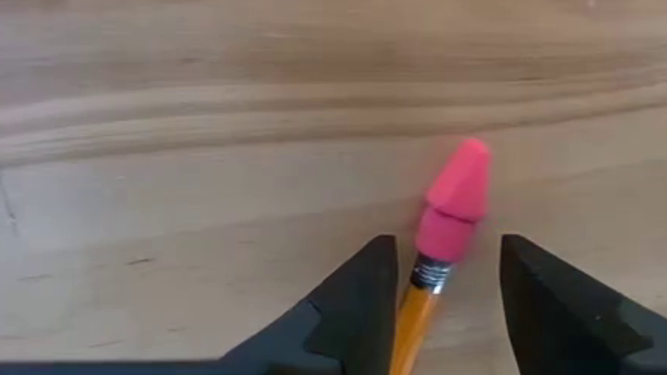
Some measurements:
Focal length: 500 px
What's the distance to the orange pencil at column 429, row 270 from the camera position?
Roughly 10.7 cm.

Please determine how far apart the orange pencil at column 429, row 270 and the spot at column 228, row 268 are.
Roughly 4.3 cm.

Find the distance between the spot at column 318, row 346 and the camera.
Roughly 6.2 cm.

How much extra depth does the spot at column 147, row 120 have over the spot at column 305, row 302?
Roughly 2.7 cm.

Does the spot at column 43, row 288 sit beyond the 6 cm mark from the camera?
Yep.

The spot at column 465, row 202 is how far from the spot at column 37, row 337?
Roughly 9.3 cm.

Give the 3D distance separating the spot at column 305, row 302 and the spot at column 318, row 346.
Roughly 1.3 cm.

